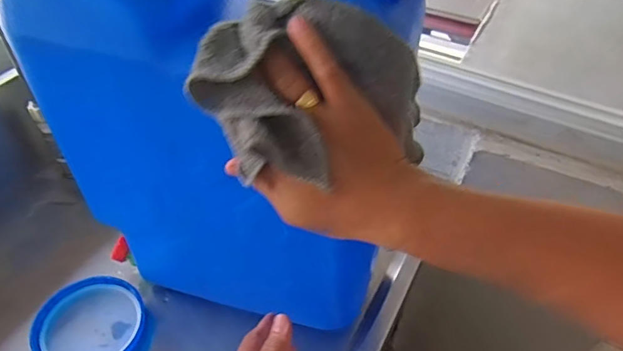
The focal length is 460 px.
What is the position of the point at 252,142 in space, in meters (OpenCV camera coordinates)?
(-0.035, -0.019, 0.277)

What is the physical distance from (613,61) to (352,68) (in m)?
0.933

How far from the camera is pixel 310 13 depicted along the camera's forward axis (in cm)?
29.6

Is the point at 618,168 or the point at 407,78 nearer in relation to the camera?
the point at 407,78

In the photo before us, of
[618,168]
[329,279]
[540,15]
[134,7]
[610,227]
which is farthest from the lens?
[540,15]

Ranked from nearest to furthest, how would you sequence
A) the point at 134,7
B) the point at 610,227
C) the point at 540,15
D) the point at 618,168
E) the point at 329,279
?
the point at 610,227, the point at 134,7, the point at 329,279, the point at 618,168, the point at 540,15

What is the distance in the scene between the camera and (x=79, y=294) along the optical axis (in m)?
0.561

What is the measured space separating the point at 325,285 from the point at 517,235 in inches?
10.94

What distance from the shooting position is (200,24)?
0.365 metres

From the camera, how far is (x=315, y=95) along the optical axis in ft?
0.982

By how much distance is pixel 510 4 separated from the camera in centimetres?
112.6

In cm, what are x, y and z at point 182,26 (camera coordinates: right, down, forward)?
(-9.5, -10.9, 34.9)

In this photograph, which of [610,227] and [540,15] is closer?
[610,227]

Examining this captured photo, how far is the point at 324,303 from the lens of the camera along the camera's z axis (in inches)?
21.18

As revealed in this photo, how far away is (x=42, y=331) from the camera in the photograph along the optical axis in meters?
0.529

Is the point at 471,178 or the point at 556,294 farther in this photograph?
the point at 471,178

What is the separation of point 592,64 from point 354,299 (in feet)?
2.641

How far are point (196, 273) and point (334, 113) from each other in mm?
326

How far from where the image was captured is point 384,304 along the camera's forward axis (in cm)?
56.2

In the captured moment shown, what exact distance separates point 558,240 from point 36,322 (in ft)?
1.799

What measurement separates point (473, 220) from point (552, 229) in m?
0.050

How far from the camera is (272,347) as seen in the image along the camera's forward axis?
14.55 inches

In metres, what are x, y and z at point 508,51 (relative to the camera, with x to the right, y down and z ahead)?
(0.408, -0.253, 0.979)
